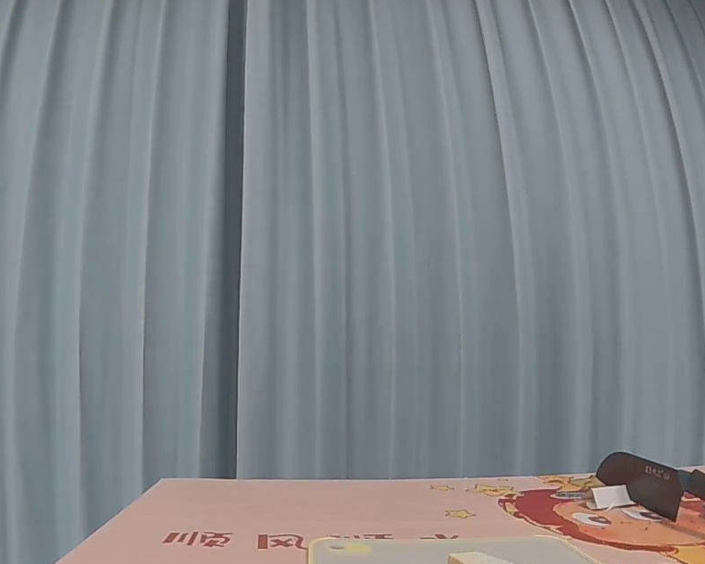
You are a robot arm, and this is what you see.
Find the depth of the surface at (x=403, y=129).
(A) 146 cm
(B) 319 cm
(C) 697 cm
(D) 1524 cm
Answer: A
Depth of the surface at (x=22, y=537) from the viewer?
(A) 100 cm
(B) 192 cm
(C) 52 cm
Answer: A
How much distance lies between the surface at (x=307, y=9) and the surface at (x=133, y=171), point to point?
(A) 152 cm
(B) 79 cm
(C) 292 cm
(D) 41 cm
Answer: B
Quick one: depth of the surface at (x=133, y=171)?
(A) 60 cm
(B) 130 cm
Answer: B
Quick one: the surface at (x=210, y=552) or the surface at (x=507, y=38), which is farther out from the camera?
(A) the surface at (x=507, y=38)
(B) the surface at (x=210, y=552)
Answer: A
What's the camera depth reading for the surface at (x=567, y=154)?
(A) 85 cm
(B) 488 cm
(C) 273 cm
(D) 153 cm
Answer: D
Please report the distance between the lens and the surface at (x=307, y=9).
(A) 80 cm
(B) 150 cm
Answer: B
